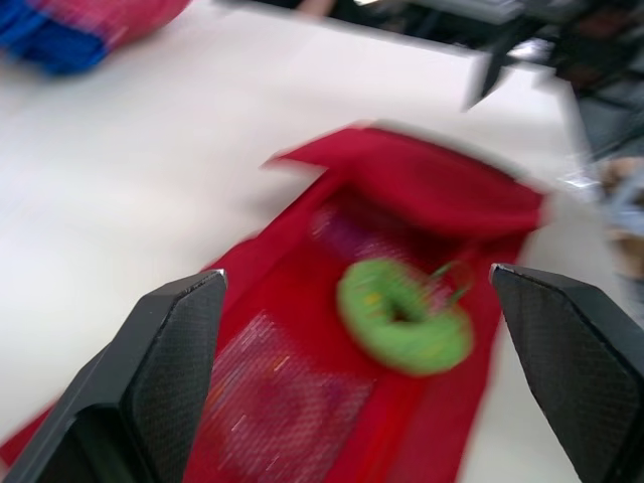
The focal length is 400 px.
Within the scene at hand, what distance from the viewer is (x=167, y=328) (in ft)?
0.218

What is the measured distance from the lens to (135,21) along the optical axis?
0.467m

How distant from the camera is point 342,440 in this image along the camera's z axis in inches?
7.28

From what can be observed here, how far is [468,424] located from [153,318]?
18.1cm

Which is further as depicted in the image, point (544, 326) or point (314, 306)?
point (314, 306)

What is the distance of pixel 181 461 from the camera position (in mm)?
69

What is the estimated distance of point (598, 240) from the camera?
323 mm

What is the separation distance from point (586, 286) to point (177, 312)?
77mm

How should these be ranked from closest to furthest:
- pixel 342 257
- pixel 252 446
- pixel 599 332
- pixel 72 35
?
pixel 599 332 < pixel 252 446 < pixel 342 257 < pixel 72 35

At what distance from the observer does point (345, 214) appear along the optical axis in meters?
0.279

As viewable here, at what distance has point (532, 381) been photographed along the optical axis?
8.3 centimetres

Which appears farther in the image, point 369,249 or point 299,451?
point 369,249

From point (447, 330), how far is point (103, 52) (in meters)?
0.466

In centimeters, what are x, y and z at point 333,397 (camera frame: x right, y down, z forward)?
(0.4, 7.7, 19.7)

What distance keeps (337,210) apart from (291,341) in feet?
0.345

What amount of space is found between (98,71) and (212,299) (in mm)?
438

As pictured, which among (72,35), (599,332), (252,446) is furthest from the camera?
(72,35)

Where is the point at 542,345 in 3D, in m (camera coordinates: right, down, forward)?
(0.044, 0.021, 0.080)

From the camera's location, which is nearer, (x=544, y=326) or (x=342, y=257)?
(x=544, y=326)

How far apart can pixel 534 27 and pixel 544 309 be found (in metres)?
0.258

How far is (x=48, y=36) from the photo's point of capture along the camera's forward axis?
1.312 feet

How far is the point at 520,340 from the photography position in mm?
89

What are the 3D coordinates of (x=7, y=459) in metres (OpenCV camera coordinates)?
(-0.130, 0.088, 0.159)
